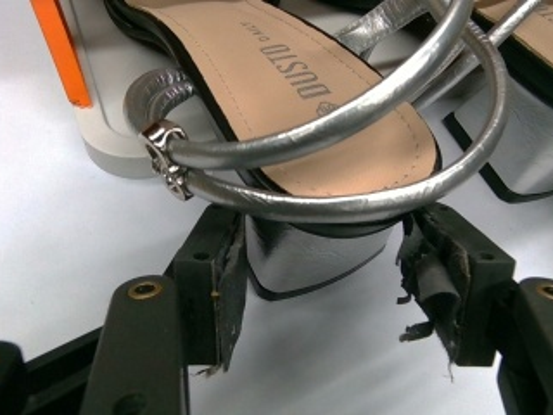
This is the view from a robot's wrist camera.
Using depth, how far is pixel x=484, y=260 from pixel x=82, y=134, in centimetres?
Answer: Approx. 13.1 centimetres
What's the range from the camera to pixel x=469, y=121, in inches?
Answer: Approx. 6.2 inches
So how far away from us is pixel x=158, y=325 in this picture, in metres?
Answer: Approx. 0.058 metres
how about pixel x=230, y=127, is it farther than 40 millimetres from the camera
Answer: Yep
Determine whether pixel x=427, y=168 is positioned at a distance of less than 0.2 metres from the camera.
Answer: Yep
